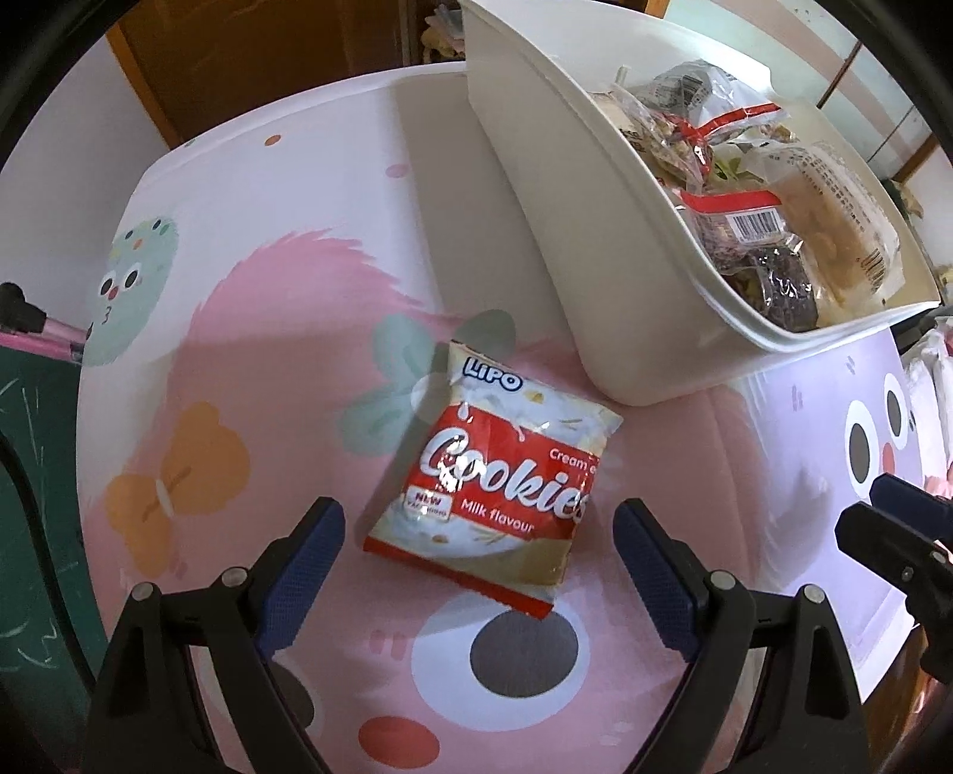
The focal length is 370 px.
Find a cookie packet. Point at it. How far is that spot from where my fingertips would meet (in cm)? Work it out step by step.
Where the fingertips would meet: pixel (473, 499), depth ≈ 13.1 cm
Cookie packet: pixel (497, 476), depth ≈ 11.4 cm
Forward = object depth − fingertip depth = 11.4 − 13.1 = -1.7 cm
Right of the fingertips ≈ 0.8 cm
Down from the fingertips ≈ -1.2 cm
Distance = √(forward² + right² + down²) = √((-1.7)² + 0.8² + (-1.2)²) = 2.2 cm
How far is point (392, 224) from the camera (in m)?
0.15
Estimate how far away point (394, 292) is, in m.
0.14
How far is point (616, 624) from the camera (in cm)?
11.6
